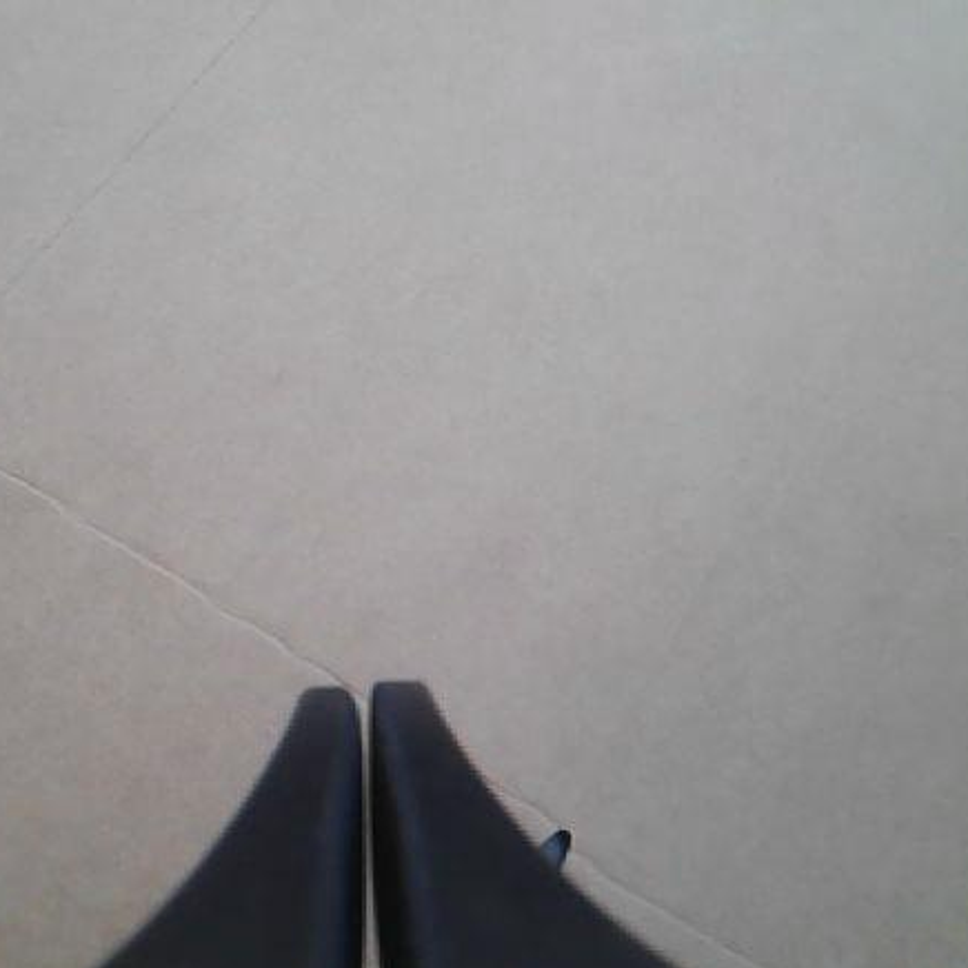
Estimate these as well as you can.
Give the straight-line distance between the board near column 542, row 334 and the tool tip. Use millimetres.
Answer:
172
